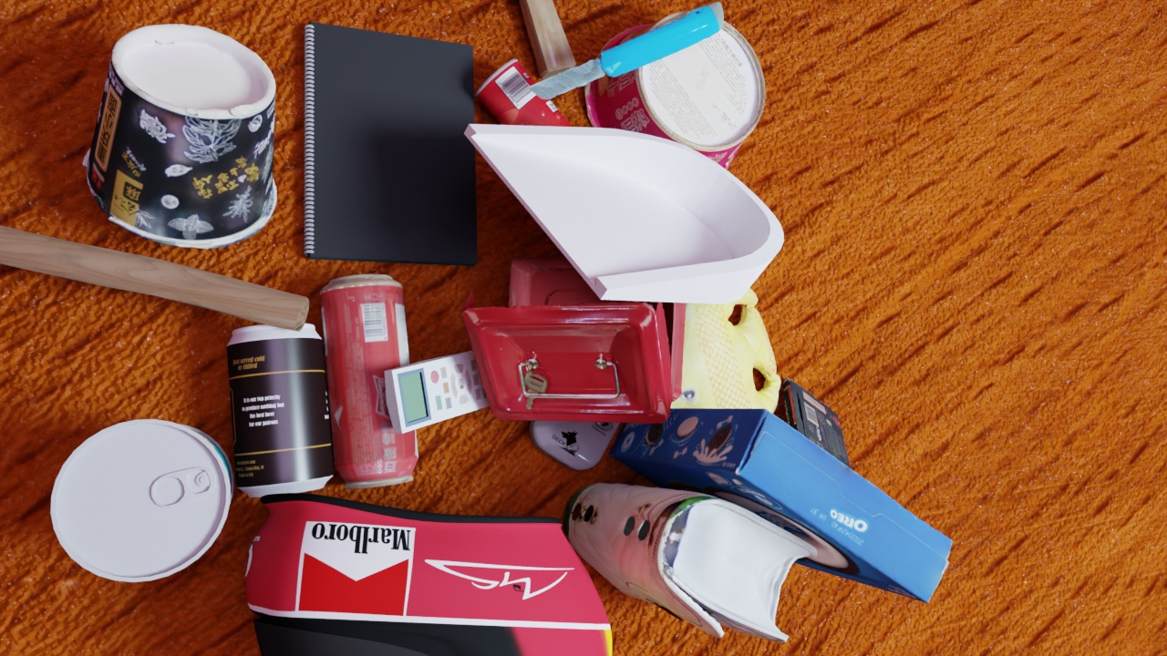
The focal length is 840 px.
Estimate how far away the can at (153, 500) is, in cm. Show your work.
Edges: (51, 498), (232, 498)
Physical span across the view ≈ 12.7 cm
Apparent span = 232 − 51 = 181 px
Distance from the camera = focal length × physical span / apparent span = 840 × 12.7 / 181 = 58.9 cm
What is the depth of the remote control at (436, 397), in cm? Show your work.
Edges: (387, 404), (480, 376)
Physical span across the view ≈ 8.1 cm
Apparent span = √((480 − 387)² + (404 − 376)²) = 97 px
Distance from the camera = focal length × physical span / apparent span = 840 × 8.1 / 97 = 70.1 cm
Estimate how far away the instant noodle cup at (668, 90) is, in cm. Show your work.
Edges: (603, 49), (765, 100)
Physical span across the view ≈ 16.8 cm
Apparent span = √((765 − 603)² + (100 − 49)²) = 170 px
Distance from the camera = focal length × physical span / apparent span = 840 × 16.8 / 170 = 83.0 cm
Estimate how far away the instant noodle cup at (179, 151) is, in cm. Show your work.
Edges: (182, 25), (182, 247)
Physical span across the view ≈ 16.3 cm
Apparent span = 247 − 25 = 222 px
Distance from the camera = focal length × physical span / apparent span = 840 × 16.3 / 222 = 61.7 cm
